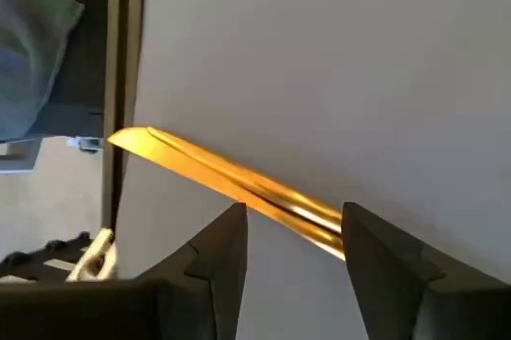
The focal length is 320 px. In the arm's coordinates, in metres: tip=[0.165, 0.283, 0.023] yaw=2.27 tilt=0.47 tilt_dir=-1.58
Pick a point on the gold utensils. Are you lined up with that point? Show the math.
Gold utensils: at (225, 180)
Spot straight below the gripper: (311, 209)
Gap right in the image: about -0.038 m
Gap up in the image: about 0.011 m
Image right, in the arm's axes = (cos(yaw), sin(yaw)) = (cos(2.27), sin(2.27)) = (-0.644, 0.765)
Image up, in the arm's axes = (-sin(yaw), cos(yaw)) = (-0.765, -0.644)
Move = gap right * image right + gap up * image up = -0.038 * (-0.644, 0.765) + 0.011 * (-0.765, -0.644) = (0.016, -0.036) m
New position = tip + move = (0.165, 0.283) + (0.016, -0.036) = (0.181, 0.247) m
Distance to move = sqrt(0.016^2 + (-0.036)^2) = 0.039 m
Lined up (within 0.02 m)? 0.039 >= 0.02, so no
